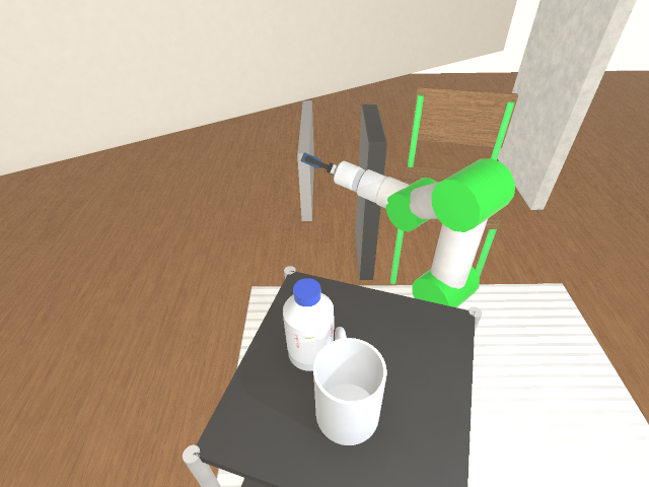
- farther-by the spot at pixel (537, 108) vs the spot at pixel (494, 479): 175cm
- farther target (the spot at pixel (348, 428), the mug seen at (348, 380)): the mug seen at (348, 380)
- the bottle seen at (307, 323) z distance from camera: 43cm
